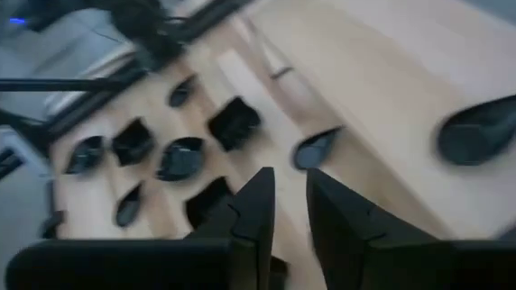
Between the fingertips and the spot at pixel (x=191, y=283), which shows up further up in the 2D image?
The fingertips.
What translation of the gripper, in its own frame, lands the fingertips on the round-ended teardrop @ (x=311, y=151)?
6.7 cm to the right, 14.1 cm down and 32.6 cm forward.
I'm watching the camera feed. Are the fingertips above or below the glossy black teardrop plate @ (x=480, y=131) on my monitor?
Below.
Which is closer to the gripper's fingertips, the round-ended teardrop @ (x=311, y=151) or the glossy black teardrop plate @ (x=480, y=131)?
The glossy black teardrop plate.
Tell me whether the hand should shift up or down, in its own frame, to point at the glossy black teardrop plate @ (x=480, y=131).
Down.
